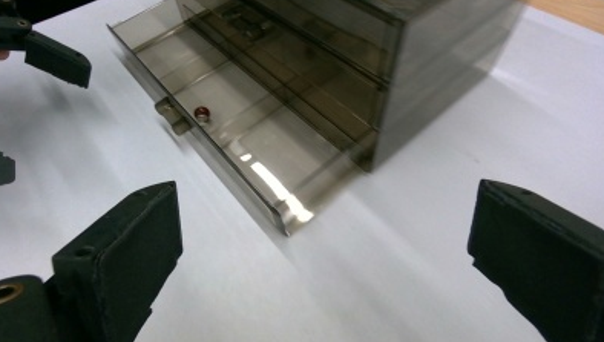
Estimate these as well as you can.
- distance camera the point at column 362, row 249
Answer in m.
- Around 0.184 m.
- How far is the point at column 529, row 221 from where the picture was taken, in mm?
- The point at column 529, row 221 sits about 75 mm away.
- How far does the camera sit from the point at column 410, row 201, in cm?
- Close to 19.9 cm.
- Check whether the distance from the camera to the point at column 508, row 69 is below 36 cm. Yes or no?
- yes
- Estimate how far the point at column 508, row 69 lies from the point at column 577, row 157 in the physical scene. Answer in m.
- Approximately 0.085 m.
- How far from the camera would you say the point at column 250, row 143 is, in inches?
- It's about 9.0 in away.
